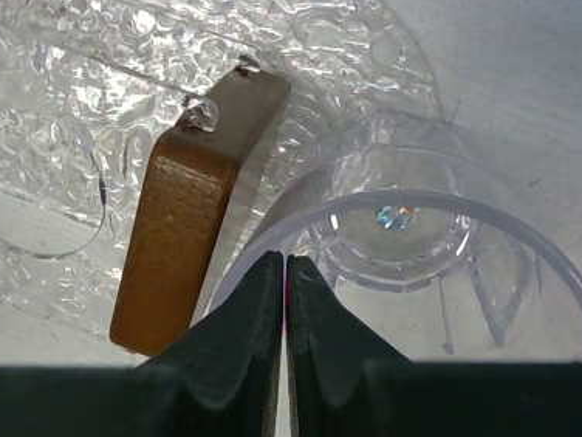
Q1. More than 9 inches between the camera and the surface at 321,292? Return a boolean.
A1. false

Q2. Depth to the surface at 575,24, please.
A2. That's 0.178 metres.

